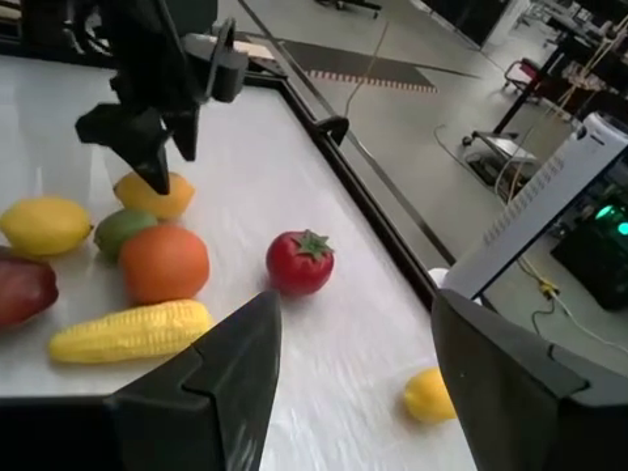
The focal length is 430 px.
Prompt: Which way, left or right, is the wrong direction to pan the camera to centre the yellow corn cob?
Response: right

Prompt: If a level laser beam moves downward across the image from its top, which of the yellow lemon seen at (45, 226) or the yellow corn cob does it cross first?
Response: the yellow lemon

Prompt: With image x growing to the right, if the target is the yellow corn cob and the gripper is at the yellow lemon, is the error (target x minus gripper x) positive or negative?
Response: positive

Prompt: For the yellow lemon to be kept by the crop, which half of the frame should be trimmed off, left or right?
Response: right

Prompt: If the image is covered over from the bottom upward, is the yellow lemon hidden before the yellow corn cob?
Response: no

